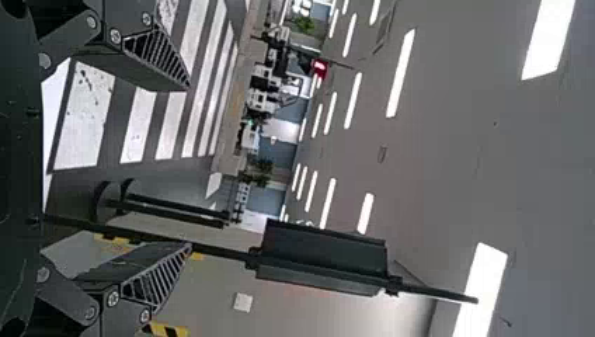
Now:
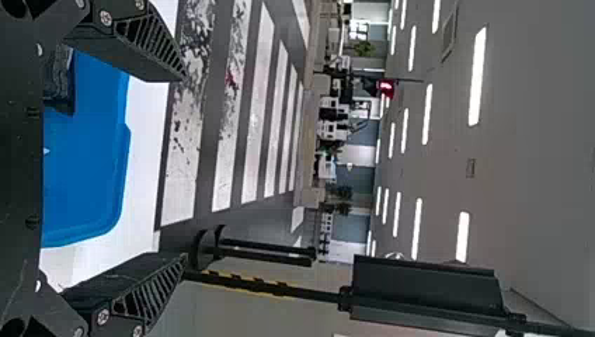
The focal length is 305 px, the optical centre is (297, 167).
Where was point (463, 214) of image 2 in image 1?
[369, 195]
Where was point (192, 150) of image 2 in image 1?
[103, 90]
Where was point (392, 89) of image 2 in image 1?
[324, 70]
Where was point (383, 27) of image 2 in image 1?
[326, 8]
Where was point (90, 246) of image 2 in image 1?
out of view
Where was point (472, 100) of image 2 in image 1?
[392, 94]
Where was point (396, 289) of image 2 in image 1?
[301, 252]
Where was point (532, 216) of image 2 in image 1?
[421, 202]
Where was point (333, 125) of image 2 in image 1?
[263, 96]
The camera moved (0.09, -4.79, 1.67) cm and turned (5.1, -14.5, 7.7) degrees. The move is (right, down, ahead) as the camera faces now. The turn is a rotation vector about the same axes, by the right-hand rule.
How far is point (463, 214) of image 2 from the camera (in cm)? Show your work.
Match in image 1: (369, 195)
Lens distortion: small
With the camera's turn undone = (369, 195) rotated by (-5.1, 14.5, -7.7) degrees = (465, 210)
Shift in y = 210 − 214 = -4 px, too small to triangulate
Depth ≈ 400.0 cm
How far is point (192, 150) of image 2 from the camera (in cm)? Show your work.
Match in image 1: (103, 90)
Lens distortion: small
With the camera's turn undone = (103, 90) rotated by (-5.1, 14.5, -7.7) degrees = (194, 144)
Shift in y = 144 − 150 = -6 px, too small to triangulate
Depth ≈ 212.3 cm
